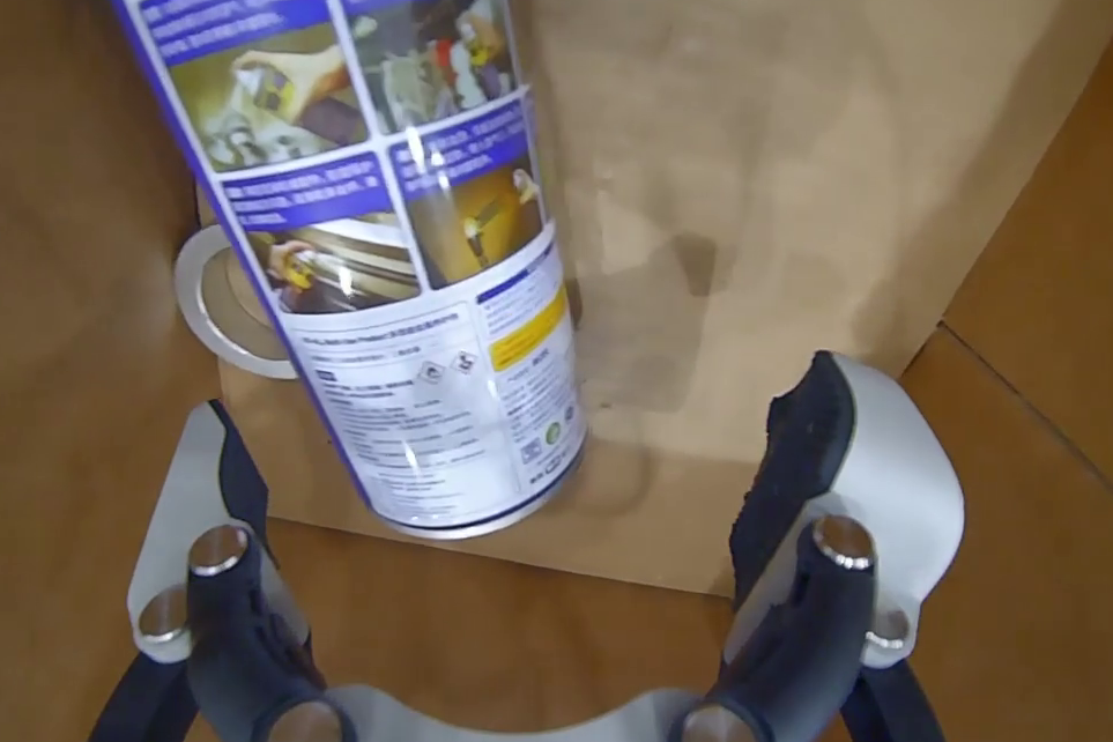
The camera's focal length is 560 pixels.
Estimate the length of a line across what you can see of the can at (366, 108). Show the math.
Actual span: about 5.7 cm
Endpoints: (196, 181), (516, 45)
Span in the image = sqrt((516 - 196)^2 + (181 - 45)^2) = 348 px
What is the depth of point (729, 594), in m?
0.243
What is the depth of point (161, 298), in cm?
14.6
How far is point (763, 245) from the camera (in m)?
0.150
